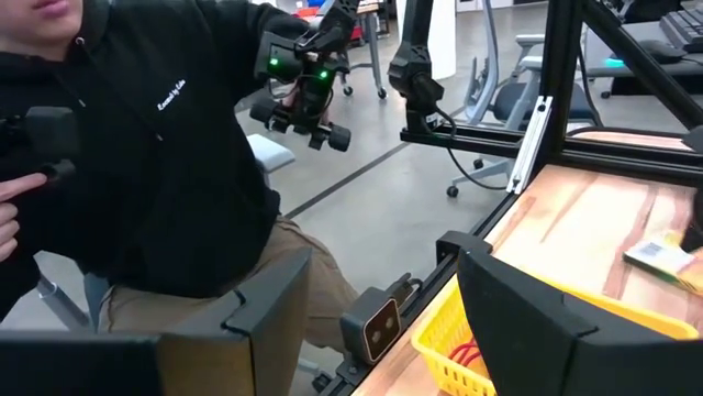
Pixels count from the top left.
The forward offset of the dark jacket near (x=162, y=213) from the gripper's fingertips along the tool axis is 0.339 metres.
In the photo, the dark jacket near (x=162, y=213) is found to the left of the gripper.
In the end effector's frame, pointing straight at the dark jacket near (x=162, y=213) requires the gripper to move down.
